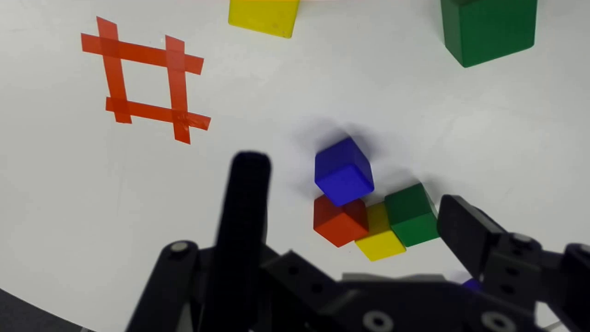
Which direction, right or left, in the image should the green cube near (x=488, y=26) be carried to place it onto the yellow cube near (x=380, y=245)?
Options: left | right
left
Suppose the green cube near (x=488, y=26) gets flicked horizontally so it crosses the whole picture before leaving. Does it go right or left?
Options: right | left
left
If the photo is rotated 90 degrees clockwise, which ends up farther left: the blue cube near (x=343, y=166) or the yellow cube near (x=380, y=245)?
Options: the yellow cube | the blue cube
the yellow cube
